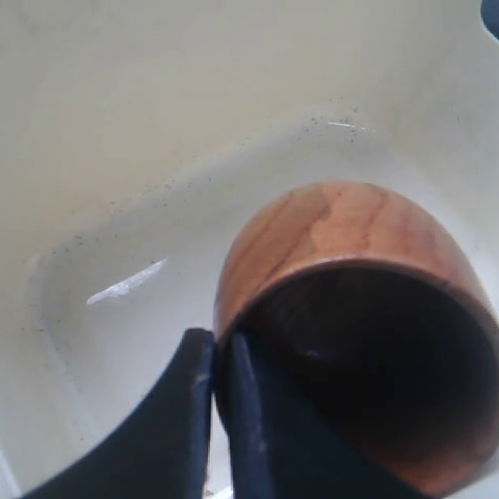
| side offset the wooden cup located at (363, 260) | 3 centimeters right |
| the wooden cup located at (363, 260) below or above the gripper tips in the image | above |
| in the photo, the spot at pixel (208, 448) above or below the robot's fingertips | below |
